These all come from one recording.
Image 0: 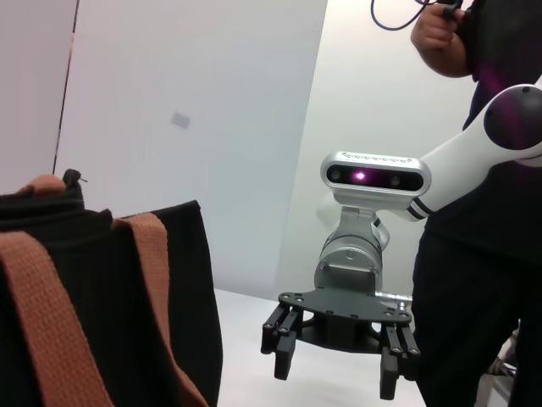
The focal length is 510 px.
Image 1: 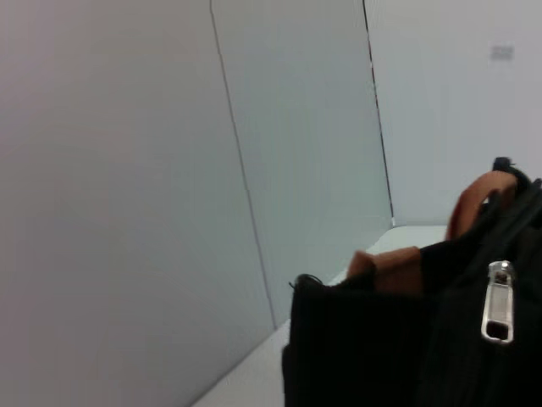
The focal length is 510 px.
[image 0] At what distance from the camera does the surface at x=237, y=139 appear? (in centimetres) 82.0 centimeters
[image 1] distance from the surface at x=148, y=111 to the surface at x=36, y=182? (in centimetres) 12.2 centimeters
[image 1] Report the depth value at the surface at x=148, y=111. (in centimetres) 44.7 centimeters
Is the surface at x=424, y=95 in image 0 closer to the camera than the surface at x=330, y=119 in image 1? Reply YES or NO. NO
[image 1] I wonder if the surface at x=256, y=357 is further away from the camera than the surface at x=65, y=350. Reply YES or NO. YES
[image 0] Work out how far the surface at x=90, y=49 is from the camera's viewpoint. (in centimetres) 82.5 centimeters
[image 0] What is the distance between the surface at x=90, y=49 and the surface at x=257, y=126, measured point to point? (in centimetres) 29.2 centimeters
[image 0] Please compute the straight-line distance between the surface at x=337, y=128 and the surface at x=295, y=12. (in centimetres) 73.7 centimeters
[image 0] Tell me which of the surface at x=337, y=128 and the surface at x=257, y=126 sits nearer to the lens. The surface at x=257, y=126
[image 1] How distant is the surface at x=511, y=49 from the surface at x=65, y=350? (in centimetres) 69.1 centimeters
